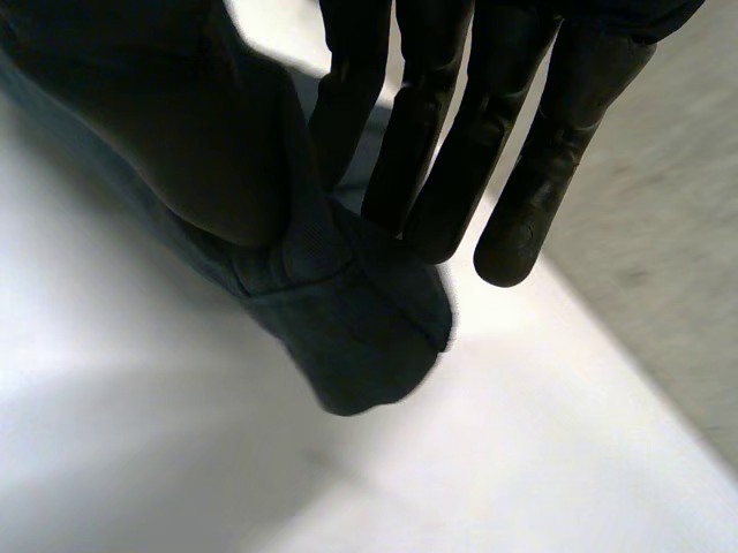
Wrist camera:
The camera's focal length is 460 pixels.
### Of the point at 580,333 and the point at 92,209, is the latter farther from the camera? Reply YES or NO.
NO.

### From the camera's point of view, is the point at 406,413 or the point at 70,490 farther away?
The point at 406,413.

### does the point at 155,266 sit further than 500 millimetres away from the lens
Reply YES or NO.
NO.

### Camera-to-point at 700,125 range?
Around 521 millimetres.

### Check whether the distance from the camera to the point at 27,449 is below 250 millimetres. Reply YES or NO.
YES.

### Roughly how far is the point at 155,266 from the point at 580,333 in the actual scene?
Around 469 millimetres.

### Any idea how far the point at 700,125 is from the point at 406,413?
Around 517 millimetres.

